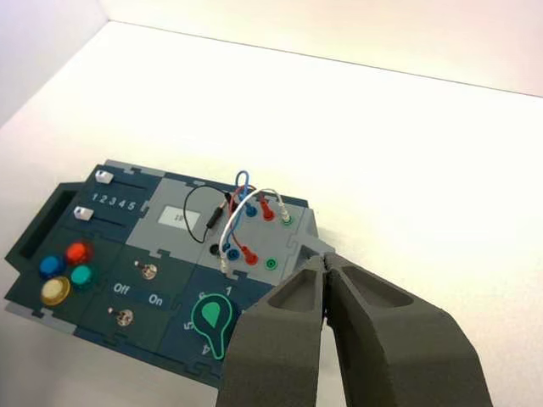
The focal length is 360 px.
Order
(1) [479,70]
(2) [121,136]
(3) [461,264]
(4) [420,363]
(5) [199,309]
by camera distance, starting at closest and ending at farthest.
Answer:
(4) [420,363] → (5) [199,309] → (3) [461,264] → (1) [479,70] → (2) [121,136]

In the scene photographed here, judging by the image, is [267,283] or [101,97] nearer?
[267,283]

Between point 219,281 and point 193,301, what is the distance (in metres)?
0.033

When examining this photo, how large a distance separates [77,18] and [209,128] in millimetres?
458

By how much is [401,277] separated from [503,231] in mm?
149

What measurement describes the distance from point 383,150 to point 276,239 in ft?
0.827

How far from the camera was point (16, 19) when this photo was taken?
0.721 metres

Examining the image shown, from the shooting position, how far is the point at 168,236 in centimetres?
43.7

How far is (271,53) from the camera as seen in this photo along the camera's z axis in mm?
715

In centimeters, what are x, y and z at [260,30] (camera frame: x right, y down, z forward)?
(-2.1, -33.4, 69.7)

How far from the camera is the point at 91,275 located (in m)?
0.428

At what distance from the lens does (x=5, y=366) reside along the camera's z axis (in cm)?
49.4

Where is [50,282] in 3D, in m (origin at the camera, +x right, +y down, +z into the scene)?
(-0.245, 0.089, 0.424)

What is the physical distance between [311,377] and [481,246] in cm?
45.4

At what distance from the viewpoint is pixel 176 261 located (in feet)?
1.371

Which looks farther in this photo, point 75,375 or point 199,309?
point 75,375

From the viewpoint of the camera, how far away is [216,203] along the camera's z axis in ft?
1.452

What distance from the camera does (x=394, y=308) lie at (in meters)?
0.085

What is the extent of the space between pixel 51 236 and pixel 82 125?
31.8 cm

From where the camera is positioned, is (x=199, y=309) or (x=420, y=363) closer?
(x=420, y=363)

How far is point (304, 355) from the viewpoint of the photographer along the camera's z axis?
2.75 inches

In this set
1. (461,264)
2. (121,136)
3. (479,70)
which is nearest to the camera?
(461,264)

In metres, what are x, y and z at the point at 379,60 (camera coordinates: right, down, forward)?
(0.194, -0.256, 0.626)
